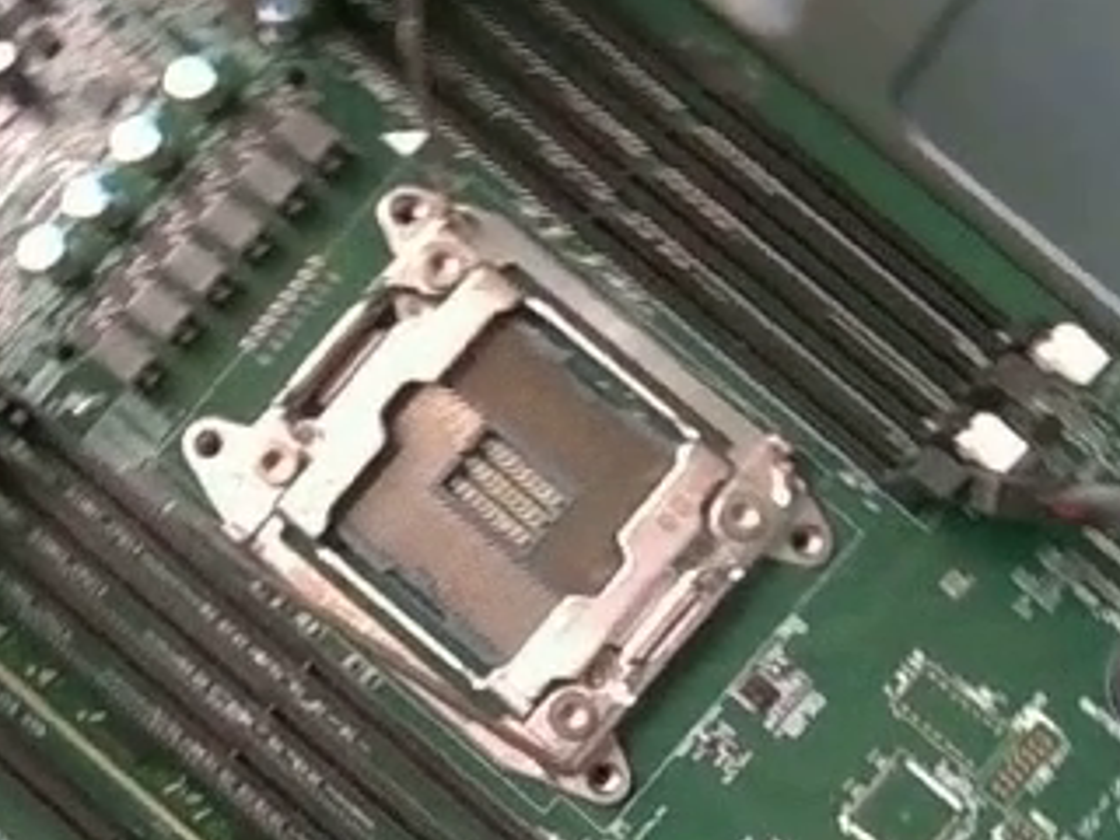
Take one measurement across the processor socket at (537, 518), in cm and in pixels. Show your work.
True size ~ 8.4 cm
Opposite edges: (323, 341), (687, 641)
Size in pixels = sqrt((687 - 323)**2 + (641 - 341)**2) = 472 px
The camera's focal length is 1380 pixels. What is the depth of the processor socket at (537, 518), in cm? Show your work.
Distance = focal length * true size / size in pixels = 1380 * 8.4 / 472 = 24.6 cm
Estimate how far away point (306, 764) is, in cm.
25.1
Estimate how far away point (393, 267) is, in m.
0.25
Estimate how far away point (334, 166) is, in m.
0.25
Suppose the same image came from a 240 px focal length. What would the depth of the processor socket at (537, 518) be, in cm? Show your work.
Distance = focal length * true size / size in pixels = 240 * 8.4 / 472 = 4.3 cm
